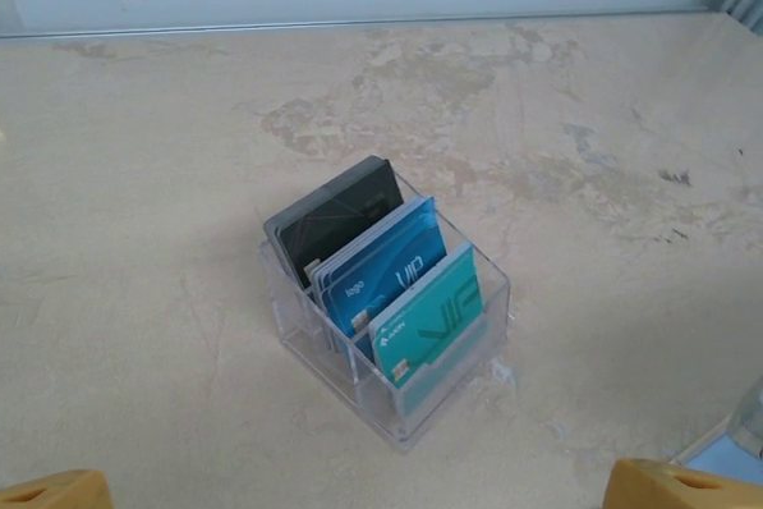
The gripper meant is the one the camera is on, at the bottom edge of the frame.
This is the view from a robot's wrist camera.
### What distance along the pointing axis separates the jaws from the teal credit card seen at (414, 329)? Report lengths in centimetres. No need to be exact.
approx. 16 centimetres

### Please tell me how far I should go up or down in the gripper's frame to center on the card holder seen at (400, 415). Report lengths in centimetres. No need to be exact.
down 9 centimetres

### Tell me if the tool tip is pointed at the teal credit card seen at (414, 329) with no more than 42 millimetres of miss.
nope

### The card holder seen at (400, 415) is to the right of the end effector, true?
yep

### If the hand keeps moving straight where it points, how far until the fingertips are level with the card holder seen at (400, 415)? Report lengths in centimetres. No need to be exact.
approx. 13 centimetres

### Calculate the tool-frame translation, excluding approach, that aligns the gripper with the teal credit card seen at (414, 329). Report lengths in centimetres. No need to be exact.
right 3 centimetres, down 5 centimetres

